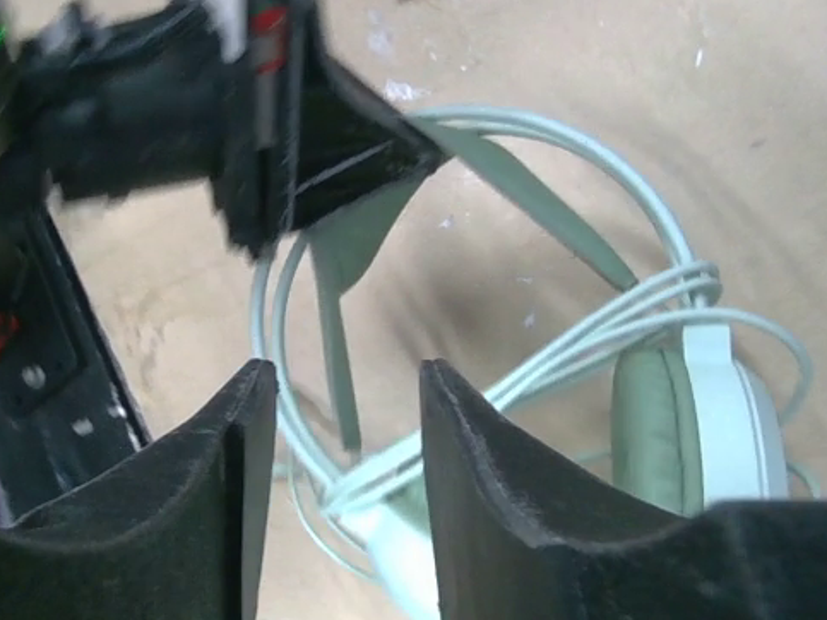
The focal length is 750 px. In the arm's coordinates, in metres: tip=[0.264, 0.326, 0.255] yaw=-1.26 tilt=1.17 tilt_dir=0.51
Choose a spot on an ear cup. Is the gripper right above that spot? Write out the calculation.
Ear cup: at (656, 420)
Going straight down, the gripper lands at: (560, 429)
Error right in the image ≈ 0.051 m
Error up in the image ≈ -0.004 m
Image right, in the arm's axes = (cos(yaw), sin(yaw)) = (cos(-1.26), sin(-1.26)) = (0.306, -0.952)
Image up, in the arm's axes = (-sin(yaw), cos(yaw)) = (0.952, 0.306)
Move = error right × image right + error up × image up = 0.051 × (0.306, -0.952) + (-0.004) × (0.952, 0.306) = (0.012, -0.050) m
Target = tip + move = (0.264, 0.326) + (0.012, -0.050) = (0.276, 0.276) m
Distance to move = √(0.012² + (-0.050)²) = 0.051 m
Lined up (within 0.02 m)? 0.051 ≥ 0.02, so no
